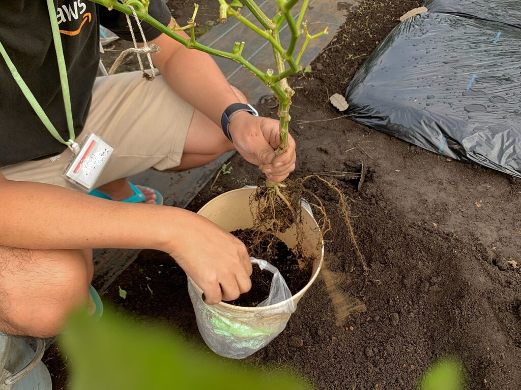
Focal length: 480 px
Q: check: width of the id badge holder < 3.5 centimeters?
A: no
Q: Could you tell me the width of the exposed plant root at (289, 215) (centimetres)? Round it.
A: Maybe 19 centimeters.
Q: The white plastic bucket at (251, 320) is how far from the camera (centimetres)? Round it.
A: I'd estimate 74 centimeters.
